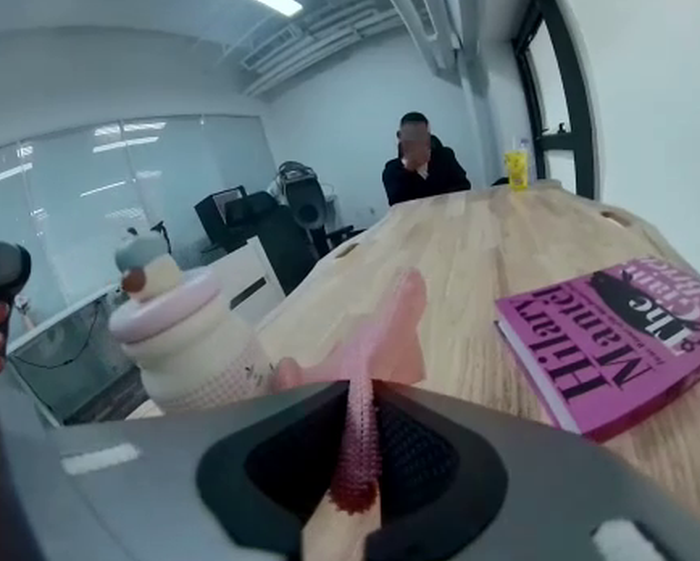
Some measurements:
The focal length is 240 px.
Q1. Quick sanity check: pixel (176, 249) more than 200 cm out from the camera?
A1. yes

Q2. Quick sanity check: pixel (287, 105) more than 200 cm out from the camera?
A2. yes

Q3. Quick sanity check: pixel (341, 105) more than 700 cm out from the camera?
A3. no

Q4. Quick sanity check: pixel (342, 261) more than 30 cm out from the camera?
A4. yes

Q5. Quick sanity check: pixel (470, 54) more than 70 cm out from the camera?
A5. yes

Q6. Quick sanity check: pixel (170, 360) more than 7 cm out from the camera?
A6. yes

